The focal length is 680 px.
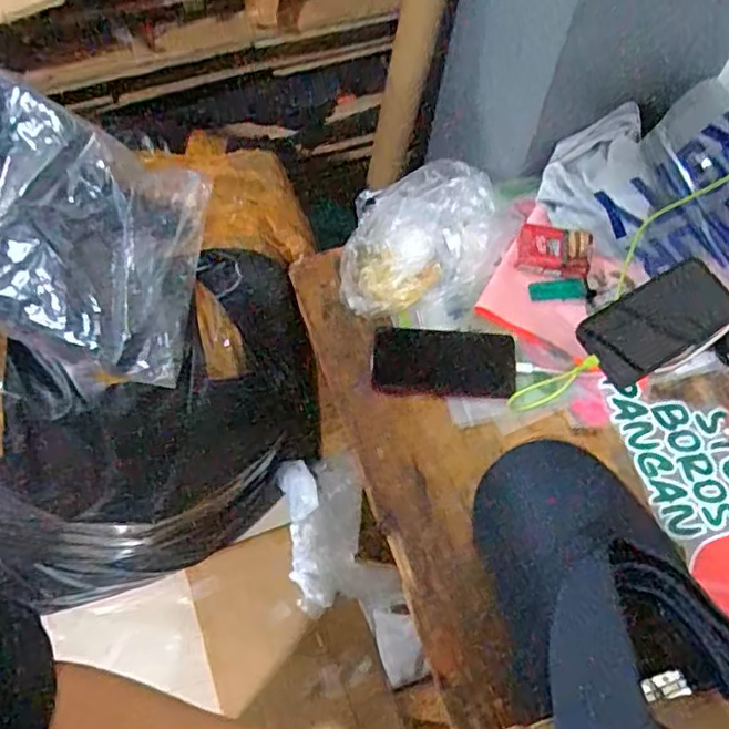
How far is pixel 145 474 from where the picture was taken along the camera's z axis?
0.810 meters

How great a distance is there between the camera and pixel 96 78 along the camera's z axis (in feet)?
3.372

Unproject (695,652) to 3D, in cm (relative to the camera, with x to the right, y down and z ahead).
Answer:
(27.6, 24.0, 56.8)

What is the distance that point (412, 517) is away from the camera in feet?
2.176

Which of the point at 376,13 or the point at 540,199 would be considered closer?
the point at 540,199

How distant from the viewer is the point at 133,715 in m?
0.343

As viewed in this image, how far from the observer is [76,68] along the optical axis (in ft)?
3.263

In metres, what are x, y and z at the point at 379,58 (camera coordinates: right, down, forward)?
(0.026, -0.523, 1.163)

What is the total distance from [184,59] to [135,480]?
627 mm

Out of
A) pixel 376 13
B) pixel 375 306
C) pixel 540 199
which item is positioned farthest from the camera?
pixel 376 13

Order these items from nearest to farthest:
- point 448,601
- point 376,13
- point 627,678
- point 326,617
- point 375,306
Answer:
point 627,678 → point 448,601 → point 375,306 → point 376,13 → point 326,617

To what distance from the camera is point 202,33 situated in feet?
3.250

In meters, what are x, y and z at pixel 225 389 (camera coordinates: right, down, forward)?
(-0.161, 0.029, 0.785)

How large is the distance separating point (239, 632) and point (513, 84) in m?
1.112

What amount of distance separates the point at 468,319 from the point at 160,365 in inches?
13.27

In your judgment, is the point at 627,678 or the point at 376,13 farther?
the point at 376,13

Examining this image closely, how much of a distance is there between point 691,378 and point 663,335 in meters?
0.077

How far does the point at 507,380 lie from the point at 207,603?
872mm

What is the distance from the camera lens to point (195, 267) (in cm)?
72.0

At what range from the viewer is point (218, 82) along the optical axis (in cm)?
112.4

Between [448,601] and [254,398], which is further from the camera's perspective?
[254,398]

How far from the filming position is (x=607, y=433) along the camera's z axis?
0.710 meters

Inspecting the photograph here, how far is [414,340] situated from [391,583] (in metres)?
0.627
